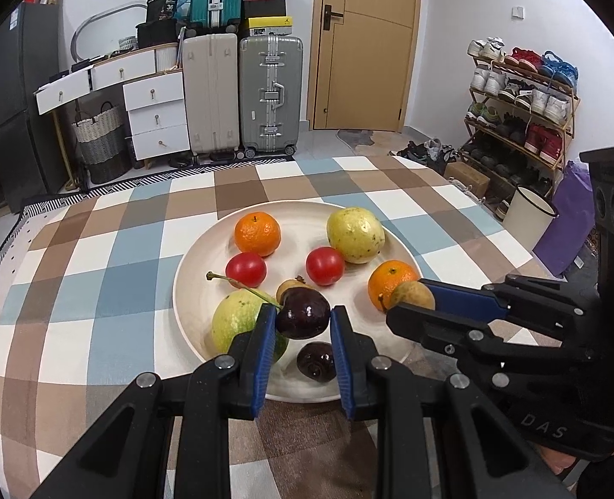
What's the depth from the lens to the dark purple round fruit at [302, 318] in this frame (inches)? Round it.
About 5 in from the camera.
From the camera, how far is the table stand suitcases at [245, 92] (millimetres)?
About 1485 mm.
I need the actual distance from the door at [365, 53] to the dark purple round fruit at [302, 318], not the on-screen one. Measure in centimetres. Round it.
That's roughly 273 cm.
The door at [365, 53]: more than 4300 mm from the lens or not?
no
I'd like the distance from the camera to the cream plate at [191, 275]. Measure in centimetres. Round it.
The depth is 23 cm.
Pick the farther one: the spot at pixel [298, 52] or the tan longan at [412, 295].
The more distant is the spot at pixel [298, 52].
